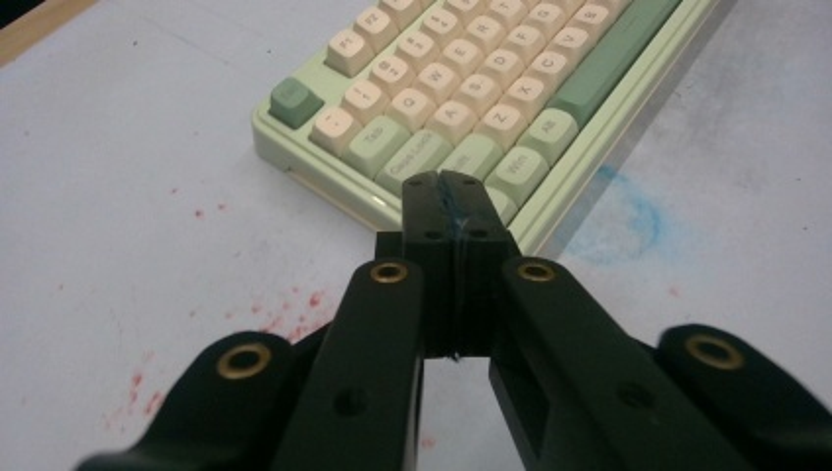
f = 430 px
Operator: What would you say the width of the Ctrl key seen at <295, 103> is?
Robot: 1.9 centimeters
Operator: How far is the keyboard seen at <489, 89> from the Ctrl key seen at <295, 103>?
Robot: 8.6 centimeters
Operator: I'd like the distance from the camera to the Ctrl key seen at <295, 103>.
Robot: 18.8 centimeters
